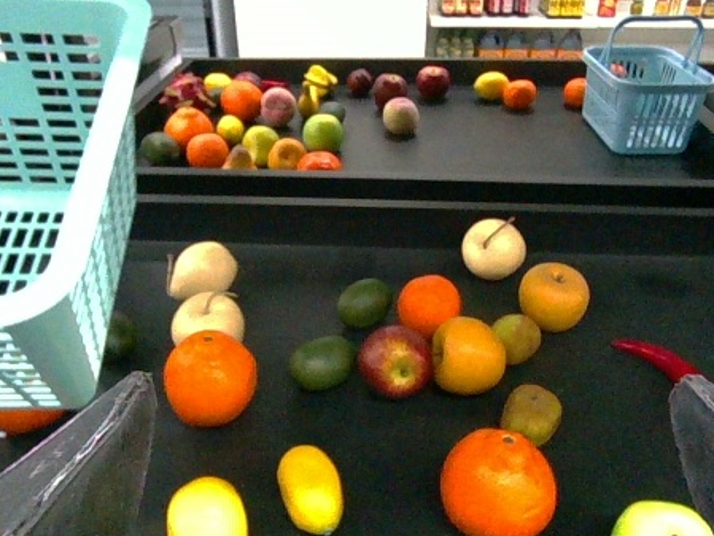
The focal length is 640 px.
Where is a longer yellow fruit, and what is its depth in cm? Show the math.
Position in the image: (310, 487)
Opposite edges: (300, 446), (323, 535)
Apparent size = √((323 − 300)² + (535 − 446)²) = 92 px
Real size ≈ 8.4 cm
Depth = focal length × real size / apparent size = 640 × 8.4 / 92 = 58.4 cm
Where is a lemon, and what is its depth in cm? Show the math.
Position in the image: (205, 525)
Opposite edges: (166, 529), (248, 529)
Apparent size = 248 − 166 = 82 px
Real size ≈ 6.9 cm
Depth = focal length × real size / apparent size = 640 × 6.9 / 82 = 53.9 cm
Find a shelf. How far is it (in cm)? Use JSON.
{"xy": [595, 401], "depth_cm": 70.9}
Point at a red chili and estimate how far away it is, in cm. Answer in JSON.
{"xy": [655, 357], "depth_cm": 75.8}
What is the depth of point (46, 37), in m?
0.484
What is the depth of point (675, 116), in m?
1.365
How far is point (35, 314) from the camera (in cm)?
30.9
